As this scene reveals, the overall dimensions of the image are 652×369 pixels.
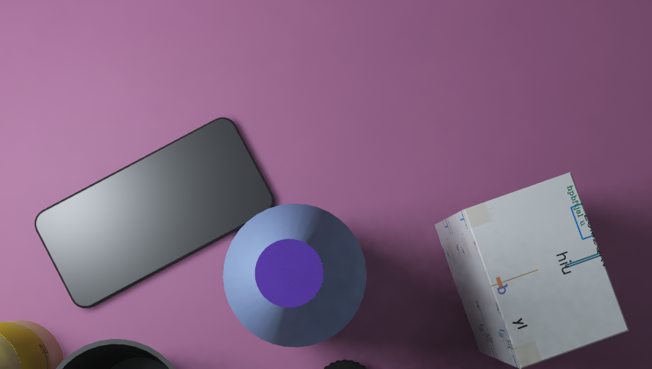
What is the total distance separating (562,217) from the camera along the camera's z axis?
0.668 m

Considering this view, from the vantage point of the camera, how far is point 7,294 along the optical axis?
83.8cm

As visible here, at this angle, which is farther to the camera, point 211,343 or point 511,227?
point 211,343

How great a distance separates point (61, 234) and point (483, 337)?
289mm

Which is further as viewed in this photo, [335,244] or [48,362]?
[48,362]

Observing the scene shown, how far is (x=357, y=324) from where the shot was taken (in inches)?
32.97

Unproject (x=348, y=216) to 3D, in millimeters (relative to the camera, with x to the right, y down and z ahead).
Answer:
(15, 22, 843)

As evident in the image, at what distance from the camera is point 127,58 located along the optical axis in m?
0.852

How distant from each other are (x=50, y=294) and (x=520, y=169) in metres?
0.331

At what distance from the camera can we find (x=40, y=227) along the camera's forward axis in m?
0.834

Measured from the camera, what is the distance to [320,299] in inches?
23.93

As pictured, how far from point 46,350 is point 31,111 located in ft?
0.548

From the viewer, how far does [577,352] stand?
83.6 cm

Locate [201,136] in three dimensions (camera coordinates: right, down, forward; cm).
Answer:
(-8.4, -3.3, 83.9)

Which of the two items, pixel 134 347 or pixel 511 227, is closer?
pixel 511 227

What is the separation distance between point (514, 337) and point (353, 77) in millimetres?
258

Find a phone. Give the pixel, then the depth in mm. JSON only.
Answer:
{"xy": [153, 212], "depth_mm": 835}

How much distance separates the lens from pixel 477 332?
0.810 m
